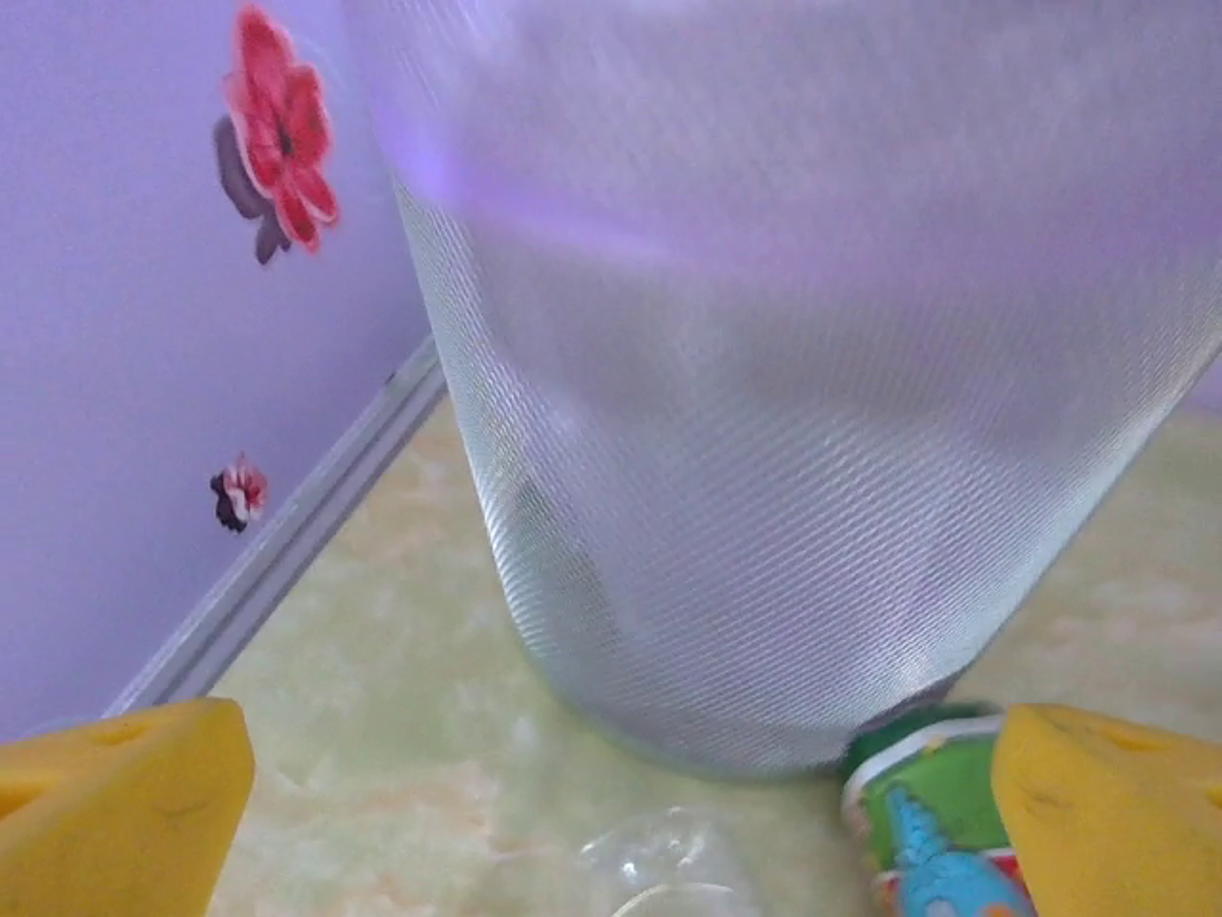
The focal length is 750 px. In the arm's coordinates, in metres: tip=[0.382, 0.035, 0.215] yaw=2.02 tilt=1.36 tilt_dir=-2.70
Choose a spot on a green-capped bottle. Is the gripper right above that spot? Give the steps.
Green-capped bottle: pixel (927, 820)
Spot straight below the gripper: below the picture
Error right in the picture: about 0.094 m
Error up in the picture: about 0.046 m
Picture right, in the arm's axes = (cos(yaw), sin(yaw)) = (cos(2.02), sin(2.02)) = (-0.434, 0.901)
Picture up, in the arm's axes = (-sin(yaw), cos(yaw)) = (-0.901, -0.434)
Move = error right * picture right + error up * picture up = 0.094 * (-0.434, 0.901) + 0.046 * (-0.901, -0.434) = (-0.082, 0.065) m
Goal = tip + move = (0.382, 0.035) + (-0.082, 0.065) = (0.300, 0.100) m
Distance to move = sqrt((-0.082)^2 + 0.065^2) = 0.105 m
Lined up (within 0.02 m)? 0.105 >= 0.02, so no
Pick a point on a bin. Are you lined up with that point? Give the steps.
Bin: pixel (802, 419)
Spot straight below the gripper: below the picture
Error right in the picture: about 0.034 m
Error up in the picture: about 0.058 m
Picture right, in the arm's axes = (cos(yaw), sin(yaw)) = (cos(2.02), sin(2.02)) = (-0.434, 0.901)
Picture up, in the arm's axes = (-sin(yaw), cos(yaw)) = (-0.901, -0.434)
Move = error right * picture right + error up * picture up = 0.034 * (-0.434, 0.901) + 0.058 * (-0.901, -0.434) = (-0.067, 0.005) m
Goal = tip + move = (0.382, 0.035) + (-0.067, 0.005) = (0.315, 0.040) m
Distance to move = sqrt((-0.067)^2 + 0.005^2) = 0.067 m
Lined up (within 0.02 m)? 0.067 >= 0.02, so no
